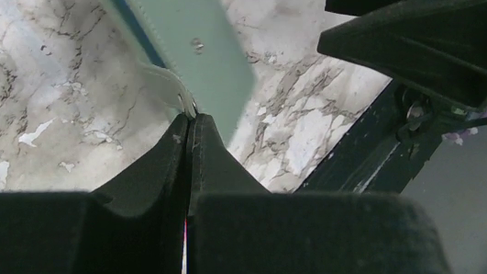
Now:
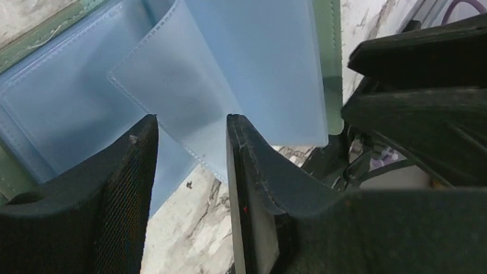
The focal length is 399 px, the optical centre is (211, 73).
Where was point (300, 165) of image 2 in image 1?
[350, 124]
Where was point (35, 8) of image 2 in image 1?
out of view
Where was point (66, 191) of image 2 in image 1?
on the gripper
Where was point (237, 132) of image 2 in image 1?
on the gripper
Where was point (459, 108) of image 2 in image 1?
moved
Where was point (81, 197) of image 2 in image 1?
on the gripper
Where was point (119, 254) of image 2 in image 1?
on the gripper
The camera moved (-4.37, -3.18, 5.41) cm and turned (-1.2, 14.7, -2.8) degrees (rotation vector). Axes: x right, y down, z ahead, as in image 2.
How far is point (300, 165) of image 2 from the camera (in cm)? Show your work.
Match in image 1: (350, 124)
Lens distortion: small
Corrected for the turn = (350, 124) rotated by (1.2, -14.7, 2.8) degrees = (240, 117)
Parallax in x = 240 - 300 = -60 px
Pixels from centre = 240 - 211 = 29 px
Depth = (focal length × move right - pixels from centre × move ahead) / parallax = (399 × (-4.37) - 29 × 5.41) / (-60) = (-1743.63 - 156.89) / (-60) = -1900.52 / (-60) = 31.7 cm
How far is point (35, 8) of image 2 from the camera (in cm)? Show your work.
Match in image 1: out of view, so can't triangulate
Estimated depth ≈ 13.5 cm
